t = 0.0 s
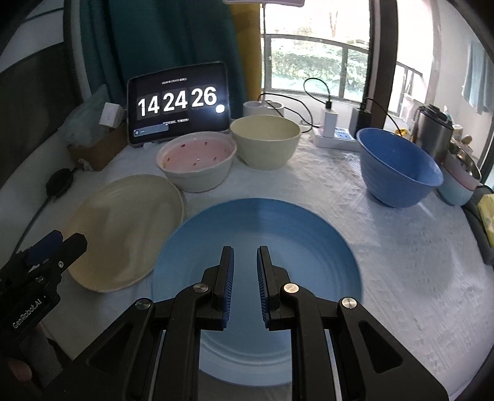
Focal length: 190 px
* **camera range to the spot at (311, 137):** 0.395 meters
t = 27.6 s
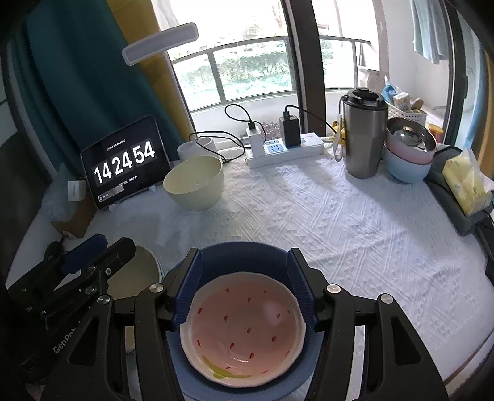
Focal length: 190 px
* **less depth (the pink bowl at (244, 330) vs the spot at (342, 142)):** the pink bowl at (244, 330)
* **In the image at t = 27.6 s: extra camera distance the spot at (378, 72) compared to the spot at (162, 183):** 0.845 meters
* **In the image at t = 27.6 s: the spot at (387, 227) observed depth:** 0.241 meters
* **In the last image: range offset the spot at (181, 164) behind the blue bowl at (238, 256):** 0.192 meters
